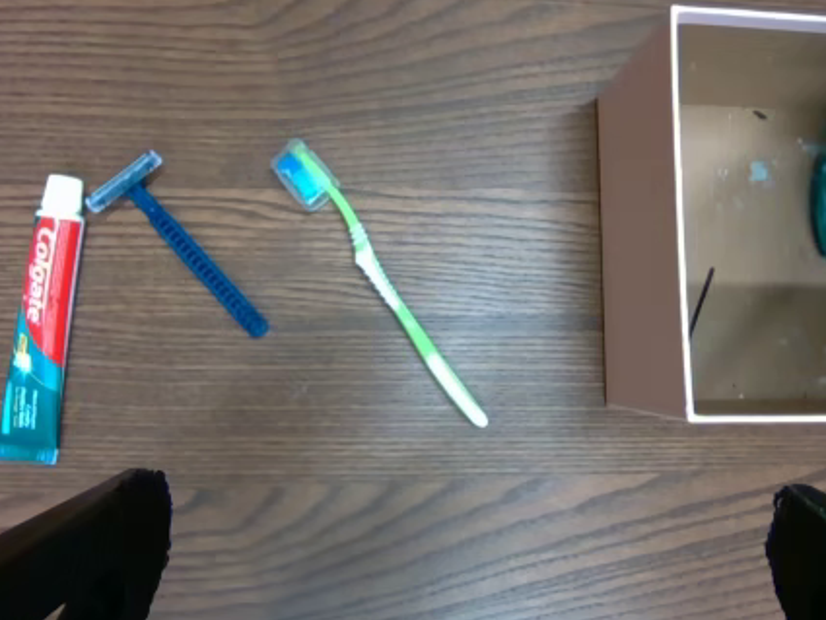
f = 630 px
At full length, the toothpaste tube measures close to 14.4 centimeters.
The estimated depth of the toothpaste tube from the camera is 31.1 centimeters.
